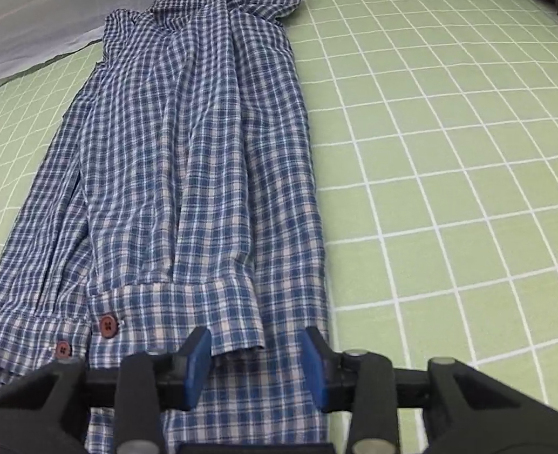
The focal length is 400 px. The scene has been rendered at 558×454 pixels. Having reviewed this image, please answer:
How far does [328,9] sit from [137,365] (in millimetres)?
509

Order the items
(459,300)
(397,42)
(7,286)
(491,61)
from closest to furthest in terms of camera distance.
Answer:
(459,300) → (7,286) → (491,61) → (397,42)

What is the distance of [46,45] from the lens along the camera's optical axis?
59.6 centimetres

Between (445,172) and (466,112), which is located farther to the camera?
(466,112)

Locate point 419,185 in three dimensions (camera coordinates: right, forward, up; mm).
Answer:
(97, 265, 29)

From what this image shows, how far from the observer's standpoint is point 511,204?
0.241 meters

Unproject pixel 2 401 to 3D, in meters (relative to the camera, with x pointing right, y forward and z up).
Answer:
(-0.057, 0.063, -0.036)

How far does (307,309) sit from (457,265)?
94 millimetres

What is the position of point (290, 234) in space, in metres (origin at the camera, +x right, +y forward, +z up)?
(0.007, 0.251, -0.005)

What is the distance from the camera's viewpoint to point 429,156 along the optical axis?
280mm

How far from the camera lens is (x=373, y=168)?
0.924ft

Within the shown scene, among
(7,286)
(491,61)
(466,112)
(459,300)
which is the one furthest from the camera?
(491,61)

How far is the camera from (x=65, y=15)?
56.6cm

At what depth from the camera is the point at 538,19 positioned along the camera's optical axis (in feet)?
1.307

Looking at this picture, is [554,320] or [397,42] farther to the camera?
[397,42]

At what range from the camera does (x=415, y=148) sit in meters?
0.288

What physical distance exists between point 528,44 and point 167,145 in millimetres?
404

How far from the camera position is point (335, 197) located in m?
0.273

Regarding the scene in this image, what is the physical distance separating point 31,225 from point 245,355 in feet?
0.768

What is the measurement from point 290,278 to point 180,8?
1.621 ft

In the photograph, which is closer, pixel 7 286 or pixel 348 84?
pixel 7 286

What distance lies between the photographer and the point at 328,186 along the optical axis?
0.280 meters

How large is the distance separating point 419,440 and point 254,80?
30.6cm
